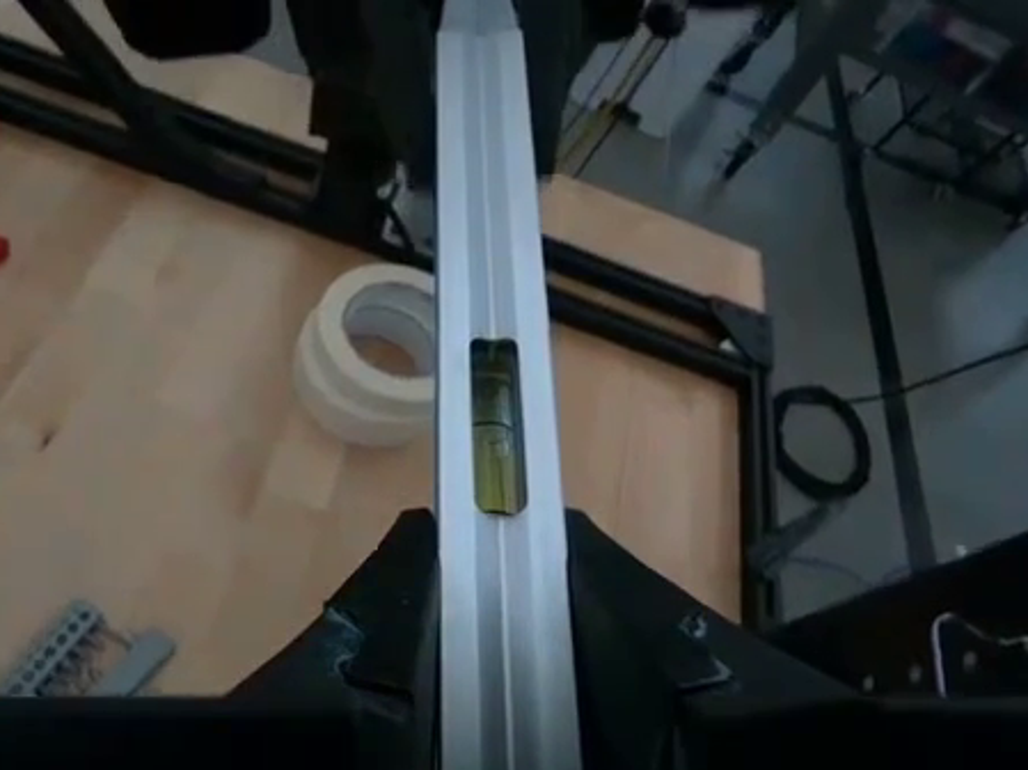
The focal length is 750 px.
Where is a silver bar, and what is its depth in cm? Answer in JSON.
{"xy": [509, 690], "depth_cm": 8.2}
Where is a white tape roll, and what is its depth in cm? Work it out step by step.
Location: (372, 404)
Edge pixels: (365, 266), (365, 443)
Span in pixels = 443 - 266 = 177 px
Real span ≈ 12.1 cm
Distance = focal length * real span / span in pixels = 750 * 12.1 / 177 = 51.3 cm
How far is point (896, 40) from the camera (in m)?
1.937
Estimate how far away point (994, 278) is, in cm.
226.6
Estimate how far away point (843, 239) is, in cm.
217.0
